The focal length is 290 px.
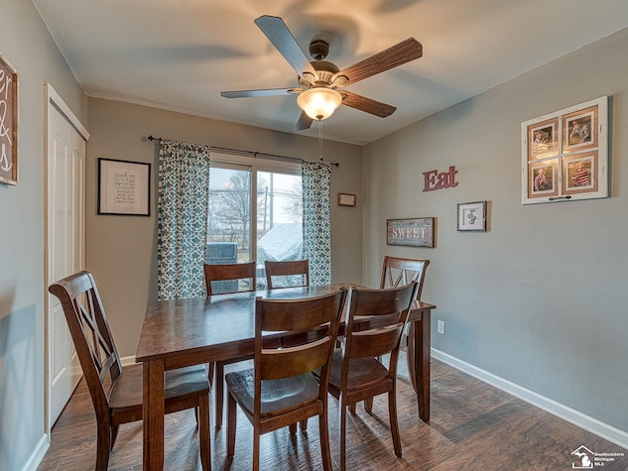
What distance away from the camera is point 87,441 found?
1.79 meters

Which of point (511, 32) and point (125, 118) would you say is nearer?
point (511, 32)

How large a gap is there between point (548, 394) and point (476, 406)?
0.51 meters

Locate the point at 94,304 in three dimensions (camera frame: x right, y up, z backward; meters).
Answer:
(-1.21, -0.38, -1.62)

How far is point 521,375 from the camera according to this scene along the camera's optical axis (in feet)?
7.64

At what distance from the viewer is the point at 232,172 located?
10.9 feet

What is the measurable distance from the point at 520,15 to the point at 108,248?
3.54m

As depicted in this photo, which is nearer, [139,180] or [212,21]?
[212,21]

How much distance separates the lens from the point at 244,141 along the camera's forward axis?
3319 millimetres

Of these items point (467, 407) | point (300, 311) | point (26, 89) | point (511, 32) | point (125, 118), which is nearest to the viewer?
point (300, 311)

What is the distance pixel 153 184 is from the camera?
2.89 metres

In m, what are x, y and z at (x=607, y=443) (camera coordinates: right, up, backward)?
(1.79, -1.27, -1.81)

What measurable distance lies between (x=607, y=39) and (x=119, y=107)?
12.4ft

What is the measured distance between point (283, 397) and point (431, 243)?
87.9 inches

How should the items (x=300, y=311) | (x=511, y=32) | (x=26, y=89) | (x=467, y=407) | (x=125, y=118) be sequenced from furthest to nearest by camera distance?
(x=125, y=118), (x=467, y=407), (x=511, y=32), (x=26, y=89), (x=300, y=311)

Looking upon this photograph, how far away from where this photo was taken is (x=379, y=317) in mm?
1672

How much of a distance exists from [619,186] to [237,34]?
255 centimetres

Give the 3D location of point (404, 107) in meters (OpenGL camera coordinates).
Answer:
(0.90, 1.27, -2.92)

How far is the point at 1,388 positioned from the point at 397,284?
2.42 metres

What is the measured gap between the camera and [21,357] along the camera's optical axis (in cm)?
148

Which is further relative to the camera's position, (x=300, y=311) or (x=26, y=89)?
(x=26, y=89)

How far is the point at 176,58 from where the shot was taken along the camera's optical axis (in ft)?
6.96

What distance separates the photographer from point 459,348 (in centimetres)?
280
